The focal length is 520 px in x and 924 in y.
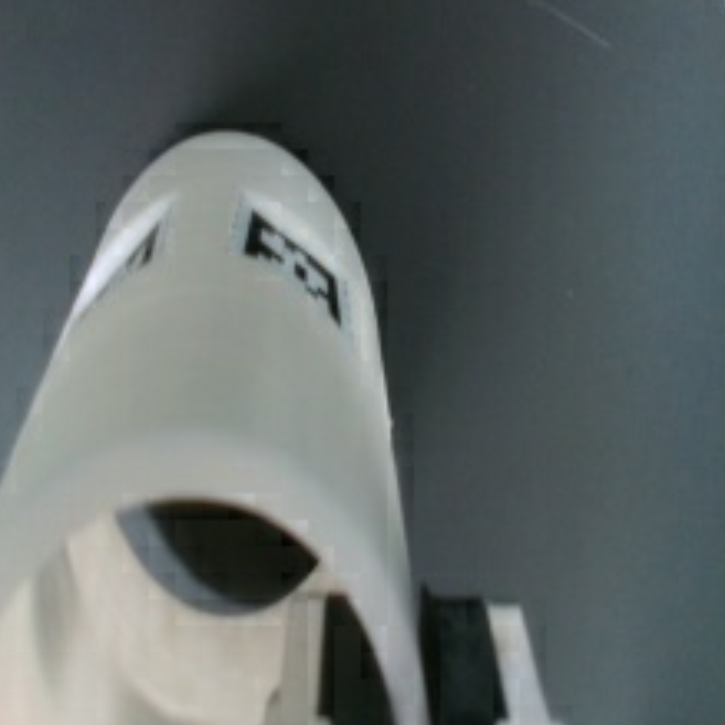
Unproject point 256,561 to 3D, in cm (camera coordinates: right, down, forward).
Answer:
(-3.5, 3.7, 17.2)

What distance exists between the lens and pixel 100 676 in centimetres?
10.2

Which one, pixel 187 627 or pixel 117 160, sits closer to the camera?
pixel 187 627

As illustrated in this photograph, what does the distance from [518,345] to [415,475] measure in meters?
0.041

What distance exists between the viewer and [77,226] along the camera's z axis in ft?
0.514

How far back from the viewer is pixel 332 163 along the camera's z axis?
15.7 cm

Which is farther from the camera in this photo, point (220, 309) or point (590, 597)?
point (590, 597)

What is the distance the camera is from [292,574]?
6.67 inches

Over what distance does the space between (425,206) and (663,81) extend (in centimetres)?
7.4

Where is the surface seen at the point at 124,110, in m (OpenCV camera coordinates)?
(-0.069, -0.041, 0.152)

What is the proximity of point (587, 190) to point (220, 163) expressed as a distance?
115 mm

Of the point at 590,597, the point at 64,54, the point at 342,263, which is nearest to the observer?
the point at 342,263

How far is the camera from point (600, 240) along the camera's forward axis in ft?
0.535

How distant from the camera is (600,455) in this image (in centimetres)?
17.4

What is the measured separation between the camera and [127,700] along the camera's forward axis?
0.105 m

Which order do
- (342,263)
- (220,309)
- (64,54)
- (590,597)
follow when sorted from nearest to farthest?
(220,309)
(342,263)
(64,54)
(590,597)

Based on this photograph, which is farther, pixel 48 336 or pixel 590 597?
pixel 590 597

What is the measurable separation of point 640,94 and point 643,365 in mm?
48

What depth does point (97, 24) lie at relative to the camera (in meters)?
0.149

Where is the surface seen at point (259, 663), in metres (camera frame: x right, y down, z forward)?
(-0.023, 0.038, 0.119)

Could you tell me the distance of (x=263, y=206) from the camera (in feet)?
0.298

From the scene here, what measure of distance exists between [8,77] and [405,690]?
151mm

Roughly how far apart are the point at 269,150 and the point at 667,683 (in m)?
0.175
